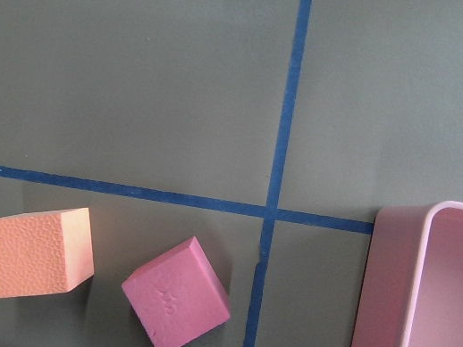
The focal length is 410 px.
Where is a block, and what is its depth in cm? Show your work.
Location: (40, 250)
Edge pixels: (36, 212), (44, 294)
Size in pixels = √((44 − 36)² + (294 − 212)²) = 82 px
Physical size ≈ 6.2 cm
Distance = focal length × physical size ÷ size in pixels = 410 × 6.2 ÷ 82 = 31.0 cm
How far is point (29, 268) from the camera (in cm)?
31.3
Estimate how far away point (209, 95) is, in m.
0.364
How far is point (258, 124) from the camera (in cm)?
36.1
